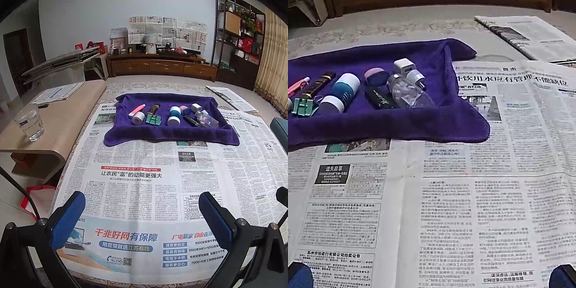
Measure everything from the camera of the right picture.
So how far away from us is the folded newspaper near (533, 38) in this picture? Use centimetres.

about 59 cm

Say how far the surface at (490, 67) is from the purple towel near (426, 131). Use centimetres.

about 22 cm

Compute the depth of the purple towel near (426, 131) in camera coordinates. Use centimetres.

about 35 cm

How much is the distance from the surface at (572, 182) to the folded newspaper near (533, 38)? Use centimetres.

about 42 cm

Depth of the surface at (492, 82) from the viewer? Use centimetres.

about 45 cm

